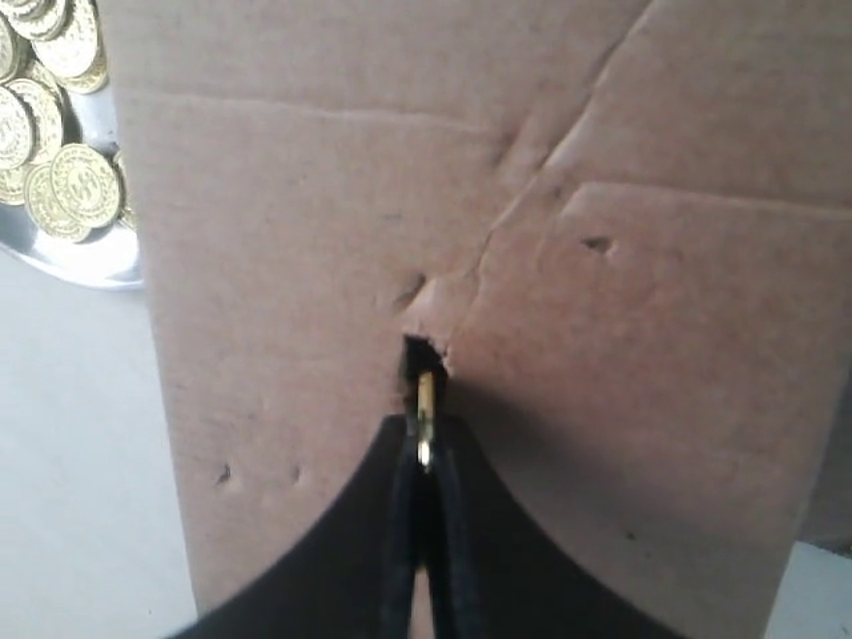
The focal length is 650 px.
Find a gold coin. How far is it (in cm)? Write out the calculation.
Position in the image: (84, 180)
Endpoints: (56, 155), (116, 215)
Span in pixels = sqrt((116 - 56)^2 + (215 - 155)^2) = 85 px
Actual span ≈ 3.5 cm
Depth = focal length * actual span / span in pixels = 650 * 3.5 / 85 = 26.8 cm
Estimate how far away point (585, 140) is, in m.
0.100
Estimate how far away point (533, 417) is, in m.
0.122
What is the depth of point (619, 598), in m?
0.066
